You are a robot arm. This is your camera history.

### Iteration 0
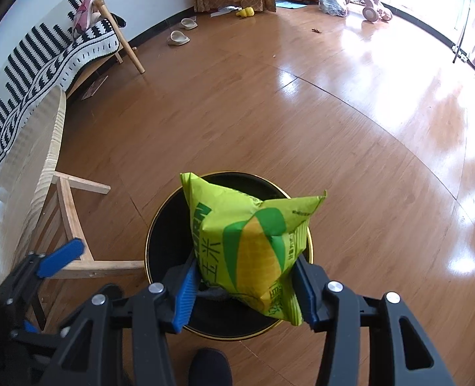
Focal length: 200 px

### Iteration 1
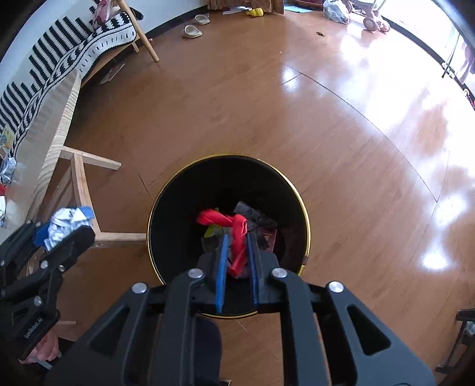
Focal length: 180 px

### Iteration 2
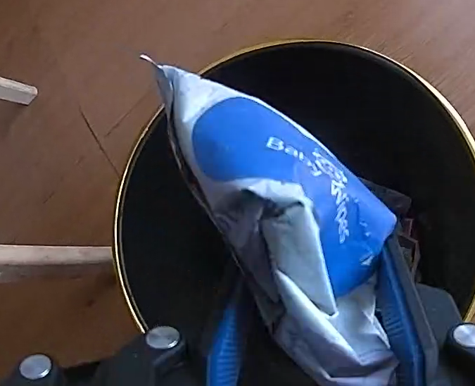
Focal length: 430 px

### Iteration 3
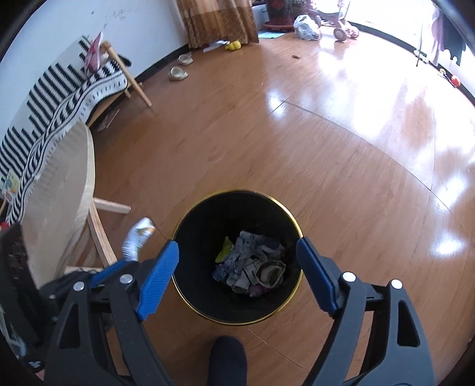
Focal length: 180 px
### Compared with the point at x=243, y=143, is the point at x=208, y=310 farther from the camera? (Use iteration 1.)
no

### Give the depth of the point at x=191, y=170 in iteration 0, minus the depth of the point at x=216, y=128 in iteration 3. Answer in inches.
-7.8 in

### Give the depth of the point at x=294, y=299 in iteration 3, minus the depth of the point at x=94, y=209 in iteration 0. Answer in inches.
-8.4 in

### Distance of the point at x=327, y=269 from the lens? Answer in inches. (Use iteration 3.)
3.1 in

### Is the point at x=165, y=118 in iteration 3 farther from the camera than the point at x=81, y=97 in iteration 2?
yes

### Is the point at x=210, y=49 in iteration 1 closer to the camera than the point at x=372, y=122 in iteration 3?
no

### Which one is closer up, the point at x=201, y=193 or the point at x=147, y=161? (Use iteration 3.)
the point at x=201, y=193

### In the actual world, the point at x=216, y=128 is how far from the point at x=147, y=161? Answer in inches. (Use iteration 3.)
15.6 in

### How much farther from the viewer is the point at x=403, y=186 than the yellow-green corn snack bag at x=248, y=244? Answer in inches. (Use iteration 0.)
15.6 in

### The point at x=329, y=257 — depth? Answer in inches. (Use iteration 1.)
18.1 in

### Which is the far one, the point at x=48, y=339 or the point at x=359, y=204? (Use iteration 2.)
the point at x=48, y=339

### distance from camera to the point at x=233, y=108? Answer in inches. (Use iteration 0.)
28.4 in

